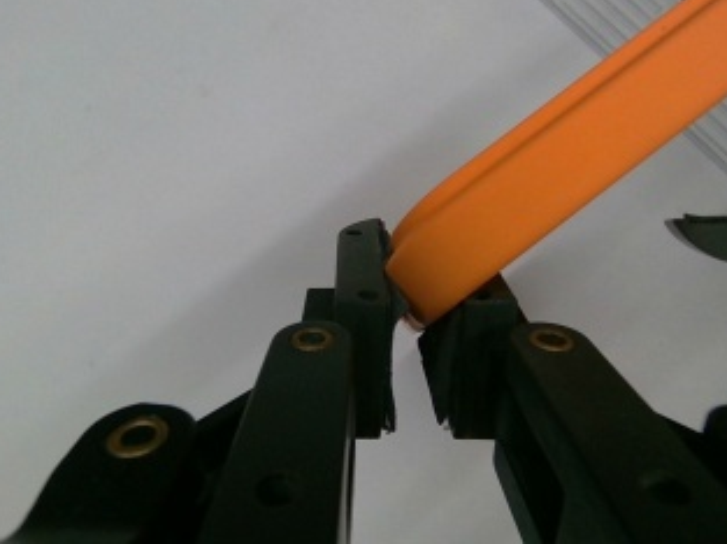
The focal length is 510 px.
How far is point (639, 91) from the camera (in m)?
0.083
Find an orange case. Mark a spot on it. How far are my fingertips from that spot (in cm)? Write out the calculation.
Where the fingertips would meet: pixel (416, 274), depth ≈ 11.2 cm
Orange case: pixel (632, 103), depth ≈ 8.3 cm
Forward = object depth - fingertip depth = 8.3 - 11.2 = -2.9 cm
Right of the fingertips ≈ 3.3 cm
Down from the fingertips ≈ -2.9 cm
Total distance = √(forward² + right² + down²) = √((-2.9)² + 3.3² + (-2.9)²) = 5.3 cm
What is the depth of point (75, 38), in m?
0.286
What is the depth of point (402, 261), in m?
0.093
